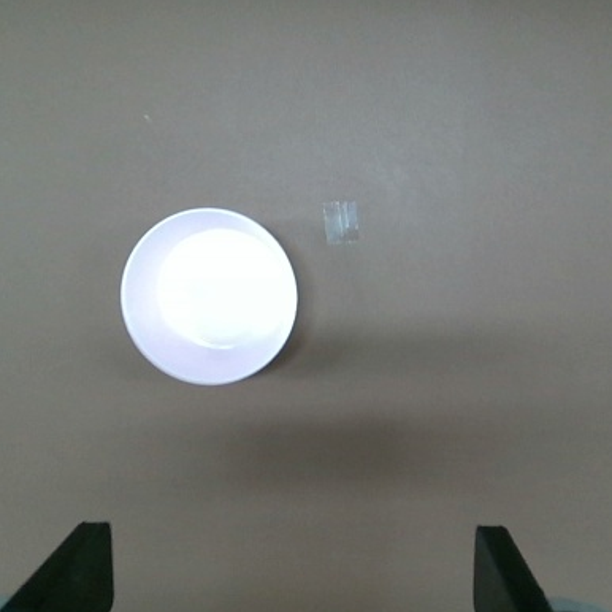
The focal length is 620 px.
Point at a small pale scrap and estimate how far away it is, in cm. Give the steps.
Position in the image: (338, 211)
Endpoints: (340, 202), (340, 243)
Apparent span = 243 - 202 = 41 px
True span ≈ 3.0 cm
Depth = focal length × true span / apparent span = 620 × 3.0 / 41 = 45.4 cm
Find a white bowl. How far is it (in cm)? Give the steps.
Position in the image: (208, 278)
Endpoints: (209, 208), (209, 384)
Apparent span = 384 - 208 = 176 px
True span ≈ 12.0 cm
Depth = focal length × true span / apparent span = 620 × 12.0 / 176 = 42.3 cm
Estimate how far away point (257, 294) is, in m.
0.449
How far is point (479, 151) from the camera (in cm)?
43.9
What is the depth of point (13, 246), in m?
0.452
